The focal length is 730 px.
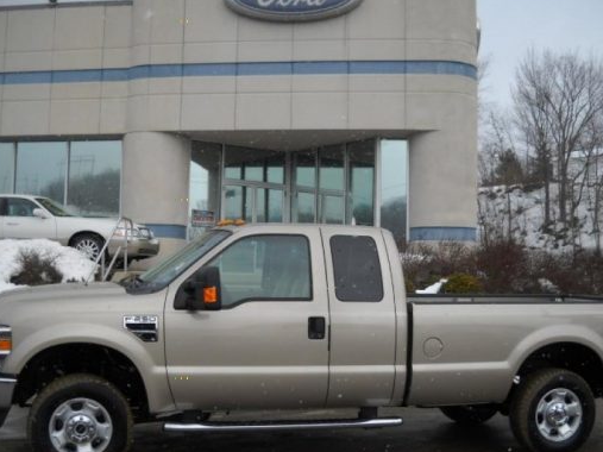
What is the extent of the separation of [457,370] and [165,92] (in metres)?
16.1

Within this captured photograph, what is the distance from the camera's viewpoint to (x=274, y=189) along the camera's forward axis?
2310 centimetres

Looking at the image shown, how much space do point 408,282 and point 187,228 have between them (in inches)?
350

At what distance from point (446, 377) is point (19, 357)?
3280mm

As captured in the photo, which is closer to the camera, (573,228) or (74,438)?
(74,438)

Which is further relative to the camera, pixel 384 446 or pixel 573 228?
pixel 573 228

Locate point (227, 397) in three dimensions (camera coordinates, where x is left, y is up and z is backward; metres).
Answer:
(0.56, -1.31, -5.58)

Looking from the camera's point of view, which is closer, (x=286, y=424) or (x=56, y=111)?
(x=286, y=424)

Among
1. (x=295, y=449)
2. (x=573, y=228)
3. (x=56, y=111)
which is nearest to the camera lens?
(x=295, y=449)

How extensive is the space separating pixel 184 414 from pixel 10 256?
9.43 meters

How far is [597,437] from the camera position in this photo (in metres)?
6.95

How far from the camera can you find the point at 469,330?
5942 millimetres

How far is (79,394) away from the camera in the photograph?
5.39 metres

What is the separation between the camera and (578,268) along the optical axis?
15.3 metres

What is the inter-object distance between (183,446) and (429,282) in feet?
29.0

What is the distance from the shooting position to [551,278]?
48.2ft

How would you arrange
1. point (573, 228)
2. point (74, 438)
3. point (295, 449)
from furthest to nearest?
1. point (573, 228)
2. point (295, 449)
3. point (74, 438)

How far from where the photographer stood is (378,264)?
6.06 meters

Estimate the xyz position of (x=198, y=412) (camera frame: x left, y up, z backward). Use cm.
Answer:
(80, -145, -568)

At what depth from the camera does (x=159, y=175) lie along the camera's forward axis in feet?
67.5

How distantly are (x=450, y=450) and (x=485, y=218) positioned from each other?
1458 inches

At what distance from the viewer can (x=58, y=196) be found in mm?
21882

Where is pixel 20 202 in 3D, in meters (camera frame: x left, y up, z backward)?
(6.13, 0.50, -16.21)
